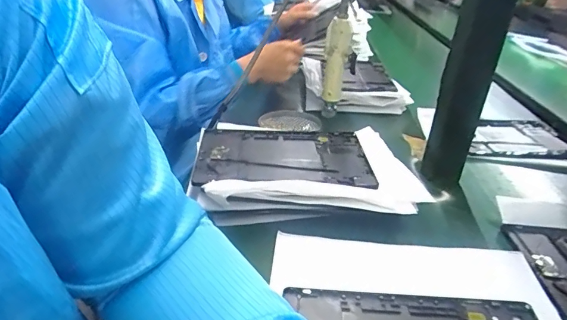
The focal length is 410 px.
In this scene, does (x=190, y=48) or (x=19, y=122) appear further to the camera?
(x=190, y=48)

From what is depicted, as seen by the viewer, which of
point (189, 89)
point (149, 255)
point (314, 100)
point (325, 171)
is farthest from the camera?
point (314, 100)

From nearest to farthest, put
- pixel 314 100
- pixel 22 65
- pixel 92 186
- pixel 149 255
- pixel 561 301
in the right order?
pixel 22 65 < pixel 92 186 < pixel 149 255 < pixel 561 301 < pixel 314 100

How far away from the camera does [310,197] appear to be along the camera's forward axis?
49.3 cm

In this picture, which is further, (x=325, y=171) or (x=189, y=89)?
(x=189, y=89)

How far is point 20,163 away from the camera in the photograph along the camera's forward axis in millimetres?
240

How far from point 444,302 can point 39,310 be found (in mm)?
345

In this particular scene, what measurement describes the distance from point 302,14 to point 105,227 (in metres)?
0.843

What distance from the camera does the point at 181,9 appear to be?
764 mm

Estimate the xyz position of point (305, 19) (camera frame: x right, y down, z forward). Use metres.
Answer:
(0.055, -0.342, 1.010)

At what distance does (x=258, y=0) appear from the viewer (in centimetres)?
157.2

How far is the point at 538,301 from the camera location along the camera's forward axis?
0.425 meters

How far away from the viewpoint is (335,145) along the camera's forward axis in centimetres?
62.1

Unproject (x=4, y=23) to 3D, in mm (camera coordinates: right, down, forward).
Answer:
(-145, -71, 214)

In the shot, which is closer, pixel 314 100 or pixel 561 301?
pixel 561 301

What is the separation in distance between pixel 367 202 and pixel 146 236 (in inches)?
10.89

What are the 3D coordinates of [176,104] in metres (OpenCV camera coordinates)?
(-0.188, -0.097, 0.727)

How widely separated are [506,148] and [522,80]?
58.5 cm

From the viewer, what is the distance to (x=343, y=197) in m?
0.496

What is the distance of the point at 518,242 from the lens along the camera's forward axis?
0.523 m

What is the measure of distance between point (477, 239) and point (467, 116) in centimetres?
49.5

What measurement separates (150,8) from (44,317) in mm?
583

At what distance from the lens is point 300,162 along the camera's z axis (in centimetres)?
58.1
